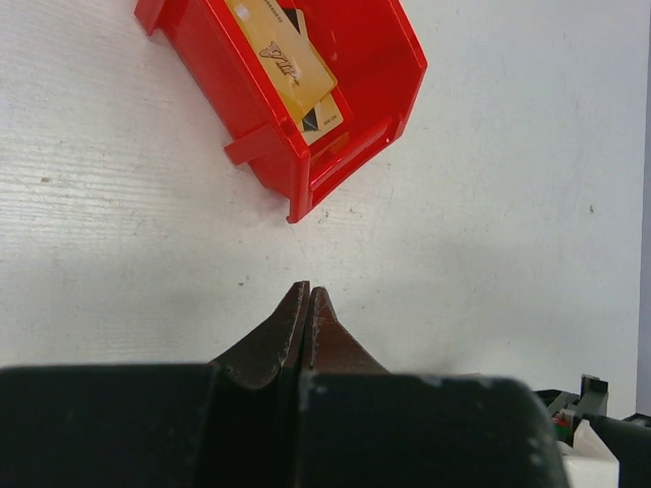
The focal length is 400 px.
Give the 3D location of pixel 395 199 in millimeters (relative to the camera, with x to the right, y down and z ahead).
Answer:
(62, -42, 346)

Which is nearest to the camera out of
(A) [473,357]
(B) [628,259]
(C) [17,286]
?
(C) [17,286]

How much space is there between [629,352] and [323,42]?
2.209 feet

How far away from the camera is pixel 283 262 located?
0.287 metres

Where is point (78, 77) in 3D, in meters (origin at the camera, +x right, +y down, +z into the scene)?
(-0.134, -0.094, 0.216)

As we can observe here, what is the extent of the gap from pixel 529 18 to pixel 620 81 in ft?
0.829

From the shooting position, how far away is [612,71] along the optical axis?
1.909 feet

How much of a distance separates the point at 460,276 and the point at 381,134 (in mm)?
178

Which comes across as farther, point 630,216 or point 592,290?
point 630,216

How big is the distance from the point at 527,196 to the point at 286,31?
1.097 ft

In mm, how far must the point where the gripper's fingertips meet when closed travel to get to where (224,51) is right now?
136

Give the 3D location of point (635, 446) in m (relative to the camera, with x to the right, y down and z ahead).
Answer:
(0.166, 0.106, 0.211)

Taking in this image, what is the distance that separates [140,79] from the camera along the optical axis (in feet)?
0.767

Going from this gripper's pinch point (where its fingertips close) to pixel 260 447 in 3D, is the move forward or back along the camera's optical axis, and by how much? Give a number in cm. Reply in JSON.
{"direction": "back", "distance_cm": 9.3}

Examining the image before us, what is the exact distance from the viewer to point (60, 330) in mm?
214

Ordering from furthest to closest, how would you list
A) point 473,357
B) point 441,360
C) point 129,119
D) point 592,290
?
point 592,290
point 473,357
point 441,360
point 129,119

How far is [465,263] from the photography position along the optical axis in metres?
0.400

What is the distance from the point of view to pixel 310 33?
28.9 centimetres

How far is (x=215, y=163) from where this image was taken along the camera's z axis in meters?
0.259

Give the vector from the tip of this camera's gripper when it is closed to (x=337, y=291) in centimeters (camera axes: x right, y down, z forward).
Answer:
(1.6, 1.6, 16.4)

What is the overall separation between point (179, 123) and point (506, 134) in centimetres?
34.9

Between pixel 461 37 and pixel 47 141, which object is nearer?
pixel 47 141

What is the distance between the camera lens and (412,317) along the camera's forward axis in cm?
36.0

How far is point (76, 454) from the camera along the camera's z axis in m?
0.029

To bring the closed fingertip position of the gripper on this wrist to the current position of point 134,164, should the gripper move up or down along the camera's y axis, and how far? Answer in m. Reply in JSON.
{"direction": "up", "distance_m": 0.067}

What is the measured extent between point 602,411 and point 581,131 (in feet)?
1.388

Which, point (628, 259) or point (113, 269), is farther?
point (628, 259)
